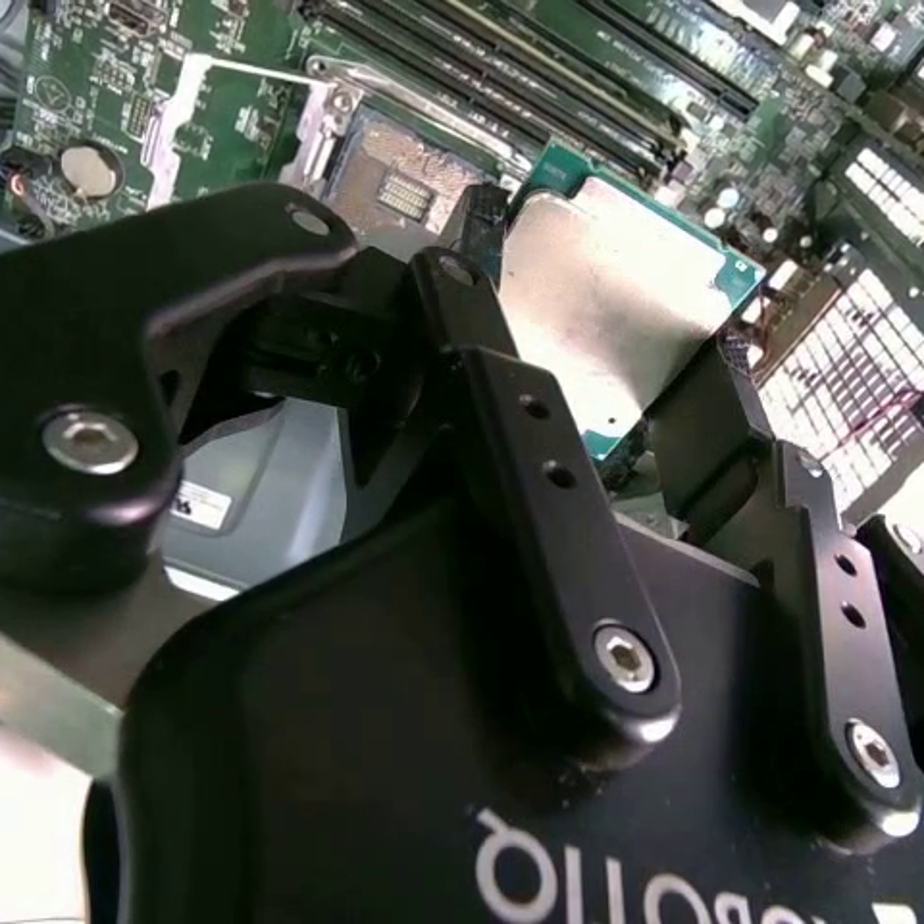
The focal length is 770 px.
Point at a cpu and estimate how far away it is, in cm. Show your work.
Position in the image: (624, 289)
Opposite edges: (512, 215), (680, 365)
Span in pixels = sqrt((680 - 512)**2 + (365 - 215)**2) = 225 px
Physical span ~ 4.5 cm
Depth = focal length * physical span / span in pixels = 770 * 4.5 / 225 = 15.4 cm
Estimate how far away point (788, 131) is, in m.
0.294
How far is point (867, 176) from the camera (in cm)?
27.8
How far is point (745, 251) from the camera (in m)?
0.319
